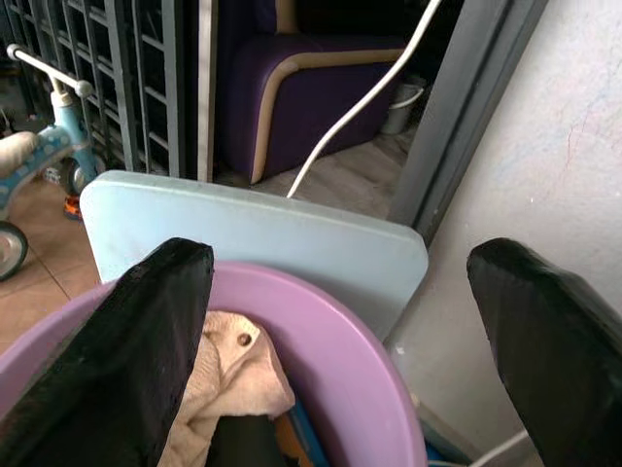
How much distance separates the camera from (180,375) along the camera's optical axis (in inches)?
3.32

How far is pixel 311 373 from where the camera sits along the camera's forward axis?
1.432ft

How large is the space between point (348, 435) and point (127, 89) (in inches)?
43.11

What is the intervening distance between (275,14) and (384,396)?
134.9 centimetres

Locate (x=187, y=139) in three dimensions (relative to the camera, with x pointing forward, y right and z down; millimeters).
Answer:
(1185, -373, -271)

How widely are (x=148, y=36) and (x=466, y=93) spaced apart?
876 millimetres

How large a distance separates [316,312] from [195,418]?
154mm

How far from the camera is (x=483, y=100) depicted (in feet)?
1.776

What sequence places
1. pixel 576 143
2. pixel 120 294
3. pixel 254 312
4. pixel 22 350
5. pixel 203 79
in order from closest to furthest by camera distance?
pixel 120 294 < pixel 22 350 < pixel 254 312 < pixel 576 143 < pixel 203 79

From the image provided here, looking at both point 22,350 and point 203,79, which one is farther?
point 203,79

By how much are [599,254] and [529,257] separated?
60.2cm

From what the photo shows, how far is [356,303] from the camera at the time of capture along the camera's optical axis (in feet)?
1.506

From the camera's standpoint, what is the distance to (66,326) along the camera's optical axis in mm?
328

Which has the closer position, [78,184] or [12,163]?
[12,163]

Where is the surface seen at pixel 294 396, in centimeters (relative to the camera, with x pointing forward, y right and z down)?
(43.2, -1.7, 18.4)

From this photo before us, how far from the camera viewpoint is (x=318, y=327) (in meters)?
0.412

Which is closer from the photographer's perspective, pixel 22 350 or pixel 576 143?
pixel 22 350

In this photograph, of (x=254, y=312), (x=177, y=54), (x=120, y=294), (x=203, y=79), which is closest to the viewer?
(x=120, y=294)

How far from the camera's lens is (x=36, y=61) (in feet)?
3.621

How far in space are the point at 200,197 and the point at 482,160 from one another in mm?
449

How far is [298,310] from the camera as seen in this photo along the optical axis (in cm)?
41.5

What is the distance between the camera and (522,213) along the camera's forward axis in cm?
61.3

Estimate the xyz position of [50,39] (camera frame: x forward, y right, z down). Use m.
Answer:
(1.384, -0.920, -0.672)
